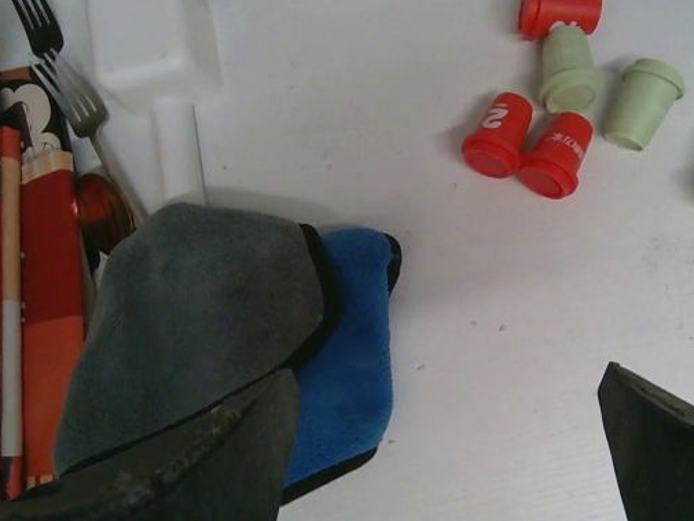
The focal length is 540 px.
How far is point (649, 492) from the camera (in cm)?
11.0
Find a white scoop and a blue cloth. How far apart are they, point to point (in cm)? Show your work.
White scoop: pixel (153, 35), depth ≈ 31.9 cm
Blue cloth: pixel (345, 385), depth ≈ 30.1 cm
Offset across the image ≈ 23.8 cm
Depth offset = 31.9 - 30.1 = 1.8 cm
Straight-line distance = sqrt(offset across the image^2 + depth offset^2) = sqrt(23.8^2 + 1.8^2) = 23.9 cm
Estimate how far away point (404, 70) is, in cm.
34.5
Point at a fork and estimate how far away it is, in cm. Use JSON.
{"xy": [43, 30], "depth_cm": 36.7}
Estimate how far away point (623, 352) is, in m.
0.317
